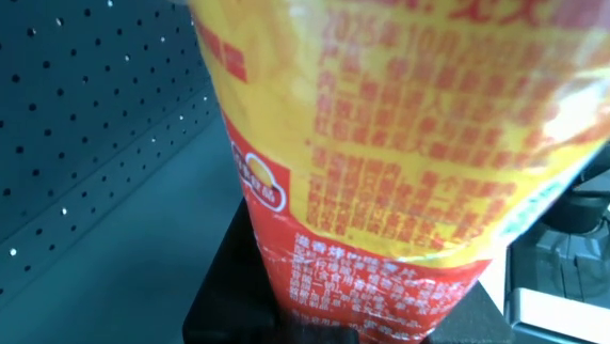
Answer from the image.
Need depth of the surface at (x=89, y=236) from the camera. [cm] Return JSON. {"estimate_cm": 34.9}
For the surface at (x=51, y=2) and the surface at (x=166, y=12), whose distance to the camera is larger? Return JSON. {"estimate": "surface at (x=166, y=12)"}
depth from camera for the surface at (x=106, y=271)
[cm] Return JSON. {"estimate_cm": 32.7}
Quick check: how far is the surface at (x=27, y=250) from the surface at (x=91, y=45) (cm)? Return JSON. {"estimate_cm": 18.5}
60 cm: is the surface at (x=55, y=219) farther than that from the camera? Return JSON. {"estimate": false}
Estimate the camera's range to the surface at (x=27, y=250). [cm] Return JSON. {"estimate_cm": 29.4}
